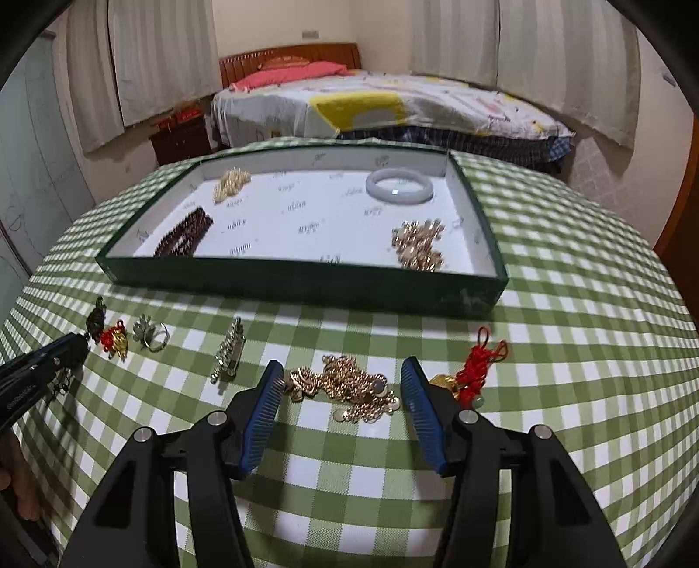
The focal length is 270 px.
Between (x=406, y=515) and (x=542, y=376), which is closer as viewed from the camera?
(x=406, y=515)

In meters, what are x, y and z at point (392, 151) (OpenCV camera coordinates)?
(0.059, -0.168, 0.267)

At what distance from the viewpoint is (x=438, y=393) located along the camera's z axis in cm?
8.9

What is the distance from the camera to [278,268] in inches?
5.64

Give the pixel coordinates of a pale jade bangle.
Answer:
[400, 188]

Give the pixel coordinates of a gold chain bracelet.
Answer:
[345, 386]

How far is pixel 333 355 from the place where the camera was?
14.1cm

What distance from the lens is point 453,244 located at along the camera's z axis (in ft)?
0.634

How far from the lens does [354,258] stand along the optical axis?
18.9 cm

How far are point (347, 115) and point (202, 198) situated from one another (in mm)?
354

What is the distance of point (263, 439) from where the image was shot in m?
0.082

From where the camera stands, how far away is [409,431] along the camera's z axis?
0.111 metres

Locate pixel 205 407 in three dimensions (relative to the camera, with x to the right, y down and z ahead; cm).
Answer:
(-7.3, 5.8, 12.3)

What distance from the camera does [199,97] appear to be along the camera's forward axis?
5.011 ft

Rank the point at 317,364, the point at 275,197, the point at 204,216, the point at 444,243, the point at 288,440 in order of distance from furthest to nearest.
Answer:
the point at 275,197 > the point at 204,216 > the point at 444,243 > the point at 317,364 > the point at 288,440

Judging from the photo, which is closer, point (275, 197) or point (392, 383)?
point (392, 383)

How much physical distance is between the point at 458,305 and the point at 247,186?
26.7cm

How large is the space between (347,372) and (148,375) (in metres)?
0.128

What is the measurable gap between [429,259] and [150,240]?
0.281m

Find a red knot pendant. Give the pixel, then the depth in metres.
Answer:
[478, 366], 0.116 metres

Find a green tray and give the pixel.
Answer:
(306, 280)

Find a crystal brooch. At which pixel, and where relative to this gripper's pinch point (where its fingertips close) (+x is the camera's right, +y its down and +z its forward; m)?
(228,349), offset (-0.062, -0.009, 0.005)
